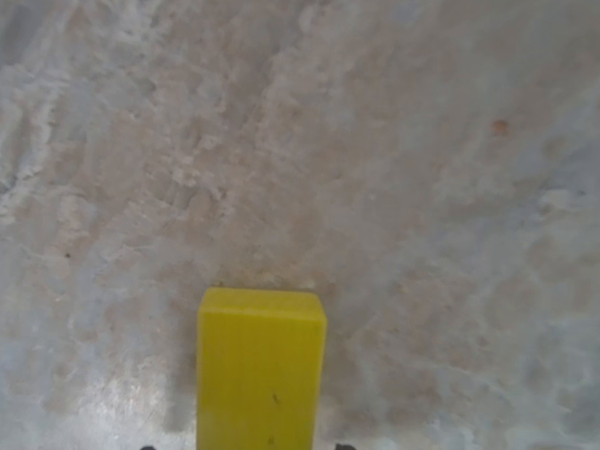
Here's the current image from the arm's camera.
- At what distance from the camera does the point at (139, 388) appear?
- approximately 9.4 cm
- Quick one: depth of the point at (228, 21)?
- approximately 8.2 cm
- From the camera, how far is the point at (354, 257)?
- approximately 9.5 cm
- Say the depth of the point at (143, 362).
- approximately 9.3 cm
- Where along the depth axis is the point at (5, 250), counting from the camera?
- approximately 8.4 cm
